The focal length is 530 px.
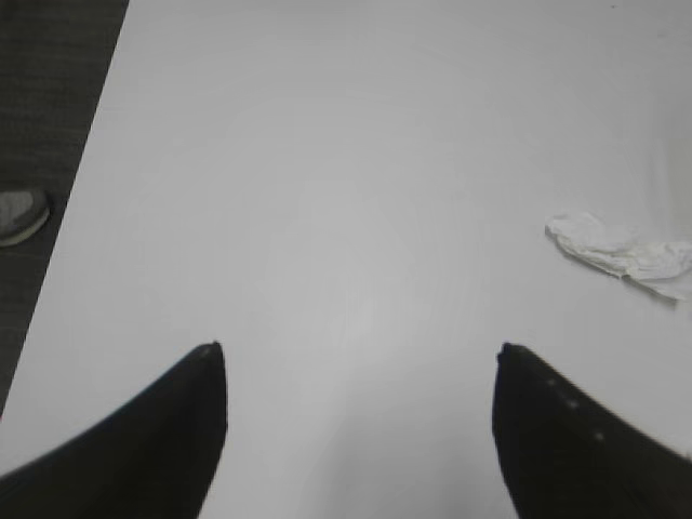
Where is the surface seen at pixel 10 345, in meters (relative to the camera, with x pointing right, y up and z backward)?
(-0.680, -0.202, -1.073)

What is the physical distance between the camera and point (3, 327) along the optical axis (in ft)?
3.565

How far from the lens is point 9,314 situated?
3.598 ft

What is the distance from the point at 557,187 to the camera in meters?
0.422

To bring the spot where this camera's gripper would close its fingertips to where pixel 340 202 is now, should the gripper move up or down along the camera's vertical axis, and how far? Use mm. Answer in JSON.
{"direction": "up", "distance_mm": 66}

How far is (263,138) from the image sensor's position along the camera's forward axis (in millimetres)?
445

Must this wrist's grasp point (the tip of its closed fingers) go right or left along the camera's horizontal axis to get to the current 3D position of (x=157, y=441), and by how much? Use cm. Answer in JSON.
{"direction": "left", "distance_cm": 3.2}

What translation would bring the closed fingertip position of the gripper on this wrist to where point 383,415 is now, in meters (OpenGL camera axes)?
(0.022, -0.088, -0.256)

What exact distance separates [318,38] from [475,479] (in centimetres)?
37.6

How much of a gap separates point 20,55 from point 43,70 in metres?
0.082

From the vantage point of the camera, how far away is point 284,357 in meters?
0.391

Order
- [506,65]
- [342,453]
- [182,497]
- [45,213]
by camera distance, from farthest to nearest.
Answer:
[45,213], [506,65], [342,453], [182,497]

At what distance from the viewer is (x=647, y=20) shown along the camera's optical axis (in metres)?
0.463

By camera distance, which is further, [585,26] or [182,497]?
[585,26]

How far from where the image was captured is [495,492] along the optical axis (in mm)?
358

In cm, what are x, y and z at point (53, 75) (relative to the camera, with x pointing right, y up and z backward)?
(-70.2, 40.2, -127.1)

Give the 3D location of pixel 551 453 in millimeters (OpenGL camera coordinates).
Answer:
(34, -35, -89)

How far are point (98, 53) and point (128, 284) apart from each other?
1.085 meters

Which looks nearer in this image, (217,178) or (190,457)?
(190,457)

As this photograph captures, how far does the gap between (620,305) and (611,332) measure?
0.85 inches

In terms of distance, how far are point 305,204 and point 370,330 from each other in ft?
0.371

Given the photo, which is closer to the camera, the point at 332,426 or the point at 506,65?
the point at 332,426

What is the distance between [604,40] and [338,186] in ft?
0.860

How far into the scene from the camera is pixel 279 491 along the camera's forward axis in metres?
0.364

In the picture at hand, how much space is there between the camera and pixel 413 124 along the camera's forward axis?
0.443 metres

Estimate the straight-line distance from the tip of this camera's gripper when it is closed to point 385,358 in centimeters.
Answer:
27.3

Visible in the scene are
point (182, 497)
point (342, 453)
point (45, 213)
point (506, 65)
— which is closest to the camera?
point (182, 497)
